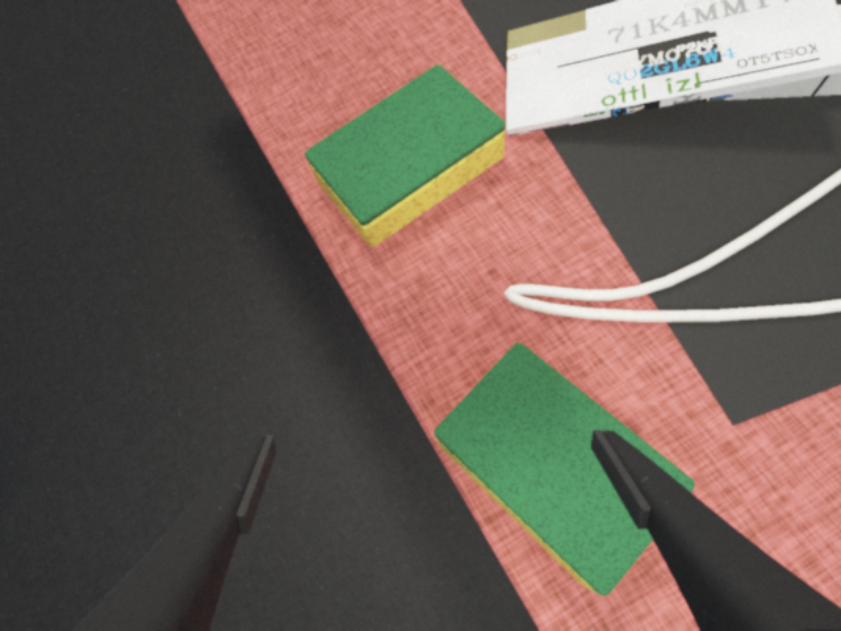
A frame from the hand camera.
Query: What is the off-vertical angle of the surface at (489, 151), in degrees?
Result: Around 1°
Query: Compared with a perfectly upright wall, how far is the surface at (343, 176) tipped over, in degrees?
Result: Around 90°
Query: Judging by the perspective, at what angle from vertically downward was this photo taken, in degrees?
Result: Around 23°
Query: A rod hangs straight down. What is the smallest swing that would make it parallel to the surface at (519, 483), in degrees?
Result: Around 90°
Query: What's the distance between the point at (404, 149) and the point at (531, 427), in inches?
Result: Around 7.2 inches
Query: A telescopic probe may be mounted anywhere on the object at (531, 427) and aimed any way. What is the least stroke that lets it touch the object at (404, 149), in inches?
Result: Around 4.5 inches
